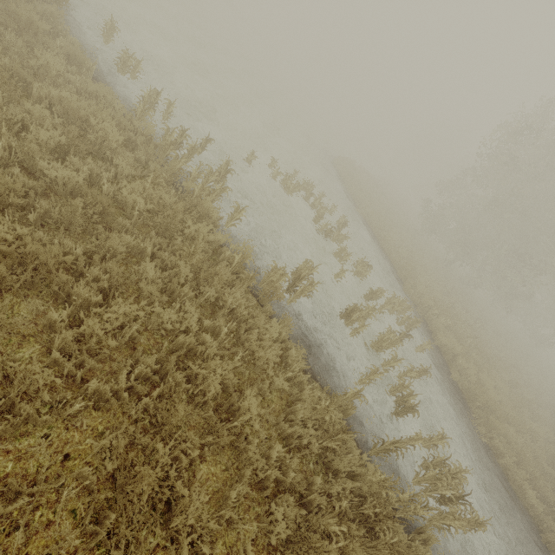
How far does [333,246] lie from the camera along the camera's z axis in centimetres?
1198

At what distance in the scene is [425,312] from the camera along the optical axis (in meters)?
14.3

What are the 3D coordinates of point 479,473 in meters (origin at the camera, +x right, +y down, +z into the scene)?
(5.91, 5.70, 8.09)

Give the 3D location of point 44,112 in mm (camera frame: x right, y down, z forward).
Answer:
(-3907, -2772, 4656)

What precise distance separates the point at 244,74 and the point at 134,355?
2690cm

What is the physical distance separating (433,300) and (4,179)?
606 inches

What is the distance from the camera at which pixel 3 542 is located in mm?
2188

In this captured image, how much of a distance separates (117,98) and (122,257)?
4.70 m

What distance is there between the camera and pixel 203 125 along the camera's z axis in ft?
34.9

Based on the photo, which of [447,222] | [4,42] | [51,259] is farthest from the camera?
[447,222]

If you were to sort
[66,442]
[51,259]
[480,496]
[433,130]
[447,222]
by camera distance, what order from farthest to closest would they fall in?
[433,130] > [447,222] > [480,496] > [51,259] > [66,442]

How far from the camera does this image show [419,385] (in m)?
9.07

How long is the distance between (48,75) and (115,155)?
7.15 feet

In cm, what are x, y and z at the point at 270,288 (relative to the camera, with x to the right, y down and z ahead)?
(-14, 23, 581)

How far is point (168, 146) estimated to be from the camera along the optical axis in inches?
247

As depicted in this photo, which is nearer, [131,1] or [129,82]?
[129,82]

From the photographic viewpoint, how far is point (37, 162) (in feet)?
13.4

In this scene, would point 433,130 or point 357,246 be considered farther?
point 433,130

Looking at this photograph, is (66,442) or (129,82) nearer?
(66,442)

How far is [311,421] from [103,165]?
19.2 feet

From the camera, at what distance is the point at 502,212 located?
69.0 ft

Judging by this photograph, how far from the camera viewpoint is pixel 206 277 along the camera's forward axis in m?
4.76
